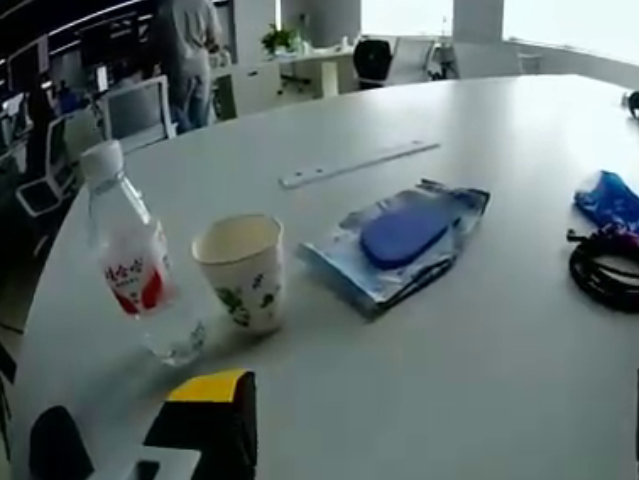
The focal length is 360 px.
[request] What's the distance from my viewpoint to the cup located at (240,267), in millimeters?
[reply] 249 millimeters, roughly.
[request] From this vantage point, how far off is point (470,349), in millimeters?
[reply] It's 241 millimeters away.
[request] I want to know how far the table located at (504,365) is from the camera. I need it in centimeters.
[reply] Around 22.1 centimeters.
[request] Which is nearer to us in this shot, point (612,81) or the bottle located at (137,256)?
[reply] the bottle located at (137,256)
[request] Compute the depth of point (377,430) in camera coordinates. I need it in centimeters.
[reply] 20.5 centimeters or so.
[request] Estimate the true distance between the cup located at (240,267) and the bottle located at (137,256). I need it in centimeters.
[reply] That's roughly 7.6 centimeters.
